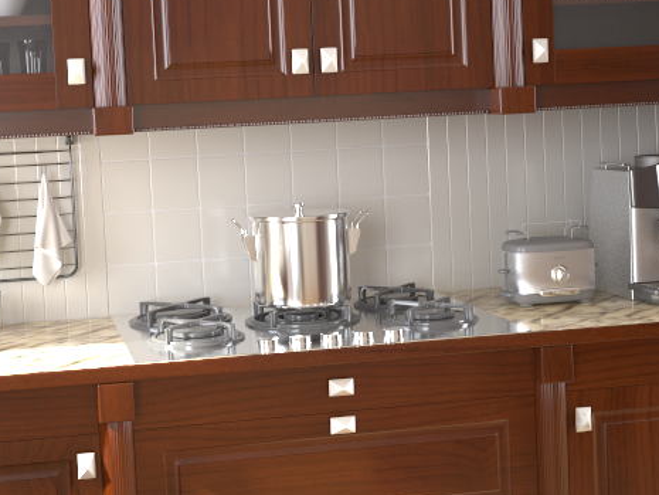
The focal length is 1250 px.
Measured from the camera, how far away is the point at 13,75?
243 cm

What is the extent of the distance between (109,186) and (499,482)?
1120 mm

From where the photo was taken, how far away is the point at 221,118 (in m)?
2.57

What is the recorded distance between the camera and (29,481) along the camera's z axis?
241 centimetres

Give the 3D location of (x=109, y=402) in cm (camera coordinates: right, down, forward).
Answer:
(-42, 30, 239)

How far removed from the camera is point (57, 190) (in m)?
2.93

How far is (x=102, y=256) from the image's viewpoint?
297 cm

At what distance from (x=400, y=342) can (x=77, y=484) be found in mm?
694

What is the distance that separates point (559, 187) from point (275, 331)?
3.11ft

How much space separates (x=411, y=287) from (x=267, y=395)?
67cm

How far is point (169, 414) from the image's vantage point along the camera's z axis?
2462mm

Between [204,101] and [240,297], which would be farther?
[240,297]

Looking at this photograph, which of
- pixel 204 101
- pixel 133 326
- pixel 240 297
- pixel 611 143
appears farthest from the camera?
pixel 611 143

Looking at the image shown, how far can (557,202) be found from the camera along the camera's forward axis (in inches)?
128

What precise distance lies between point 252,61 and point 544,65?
632 mm

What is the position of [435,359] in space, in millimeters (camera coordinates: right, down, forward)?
(213, 226, 2588)

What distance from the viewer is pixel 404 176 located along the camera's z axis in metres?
3.14

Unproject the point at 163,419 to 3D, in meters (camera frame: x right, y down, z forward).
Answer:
(-0.33, 0.34, 2.46)

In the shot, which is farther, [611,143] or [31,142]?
[611,143]

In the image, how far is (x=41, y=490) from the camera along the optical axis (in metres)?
2.41

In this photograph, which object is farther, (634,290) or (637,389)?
(634,290)

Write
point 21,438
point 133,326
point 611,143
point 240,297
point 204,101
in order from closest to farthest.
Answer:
point 21,438
point 204,101
point 133,326
point 240,297
point 611,143

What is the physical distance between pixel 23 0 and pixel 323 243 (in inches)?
31.9
